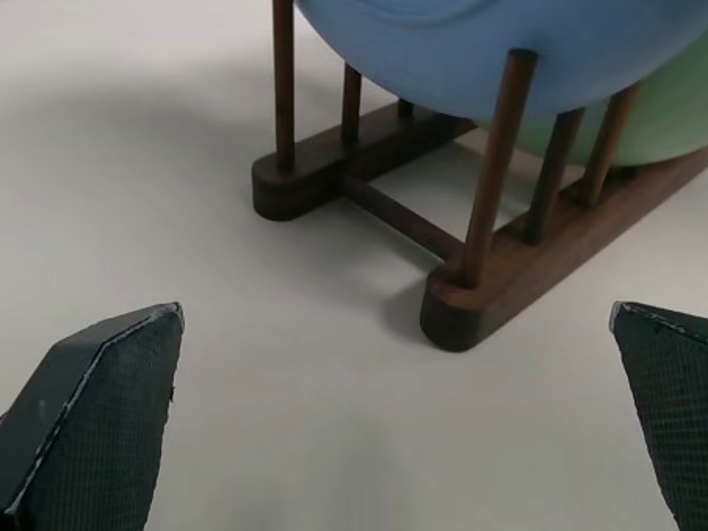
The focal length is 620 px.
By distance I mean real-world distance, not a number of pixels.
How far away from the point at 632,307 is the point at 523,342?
0.382 feet

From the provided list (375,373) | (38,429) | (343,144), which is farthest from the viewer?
(343,144)

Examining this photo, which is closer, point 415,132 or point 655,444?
point 655,444

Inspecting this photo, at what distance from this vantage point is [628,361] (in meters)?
0.099

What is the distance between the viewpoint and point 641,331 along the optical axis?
94 mm

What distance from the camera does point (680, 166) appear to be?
0.924ft

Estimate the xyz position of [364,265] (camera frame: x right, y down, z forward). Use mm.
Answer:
(4, 0, 237)

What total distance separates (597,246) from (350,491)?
14.8cm

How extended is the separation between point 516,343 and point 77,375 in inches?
6.58

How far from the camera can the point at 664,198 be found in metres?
0.284

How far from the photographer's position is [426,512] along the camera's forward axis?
0.155 m

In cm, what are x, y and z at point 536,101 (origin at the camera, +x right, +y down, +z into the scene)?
(5.1, -4.6, 17.4)

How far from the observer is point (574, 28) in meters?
0.149

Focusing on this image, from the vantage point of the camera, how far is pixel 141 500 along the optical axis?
0.266 ft

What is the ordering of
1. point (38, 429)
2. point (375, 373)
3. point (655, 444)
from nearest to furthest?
point (38, 429)
point (655, 444)
point (375, 373)

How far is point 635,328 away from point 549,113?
101mm

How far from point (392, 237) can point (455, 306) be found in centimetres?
6.2

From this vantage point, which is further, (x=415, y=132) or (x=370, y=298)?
(x=415, y=132)

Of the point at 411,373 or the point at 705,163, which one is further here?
the point at 705,163

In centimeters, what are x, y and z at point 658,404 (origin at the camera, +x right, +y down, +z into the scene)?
(4.4, 2.0, 9.0)

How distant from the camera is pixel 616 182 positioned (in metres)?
0.260

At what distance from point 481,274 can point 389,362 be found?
41mm

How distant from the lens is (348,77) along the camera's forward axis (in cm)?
25.9
